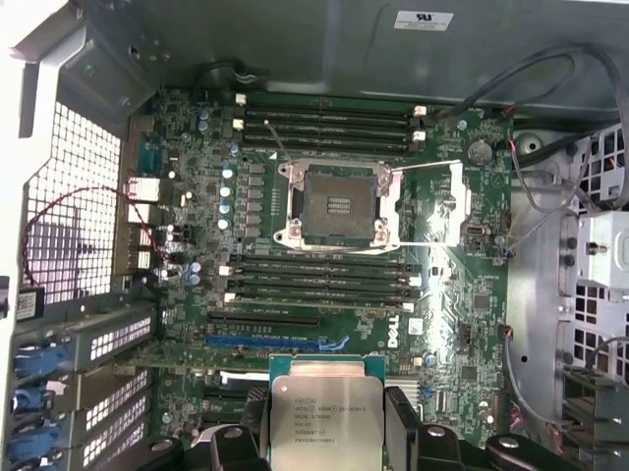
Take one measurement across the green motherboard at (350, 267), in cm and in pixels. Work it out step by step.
Physical span ≈ 28.2 cm
Edge pixels: (162, 264), (506, 271)
Span in pixels = √((506 − 162)² + (271 − 264)²) = 344 px
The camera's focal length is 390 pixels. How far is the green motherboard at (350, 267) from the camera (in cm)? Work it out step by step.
Distance from the camera = focal length × physical span ÷ span in pixels = 390 × 28.2 ÷ 344 = 32.0 cm
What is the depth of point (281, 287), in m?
0.313
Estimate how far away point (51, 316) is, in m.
0.212
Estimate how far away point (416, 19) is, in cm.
21.4
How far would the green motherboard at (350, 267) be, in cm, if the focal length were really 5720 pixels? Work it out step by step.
Distance from the camera = focal length × physical span ÷ span in pixels = 5720 × 28.2 ÷ 344 = 468.9 cm
